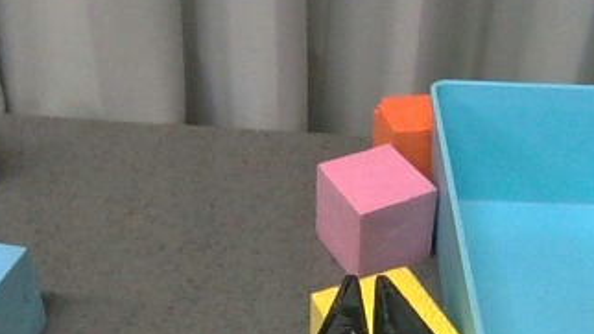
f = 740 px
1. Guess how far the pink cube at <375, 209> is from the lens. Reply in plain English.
It's 18.1 inches away.
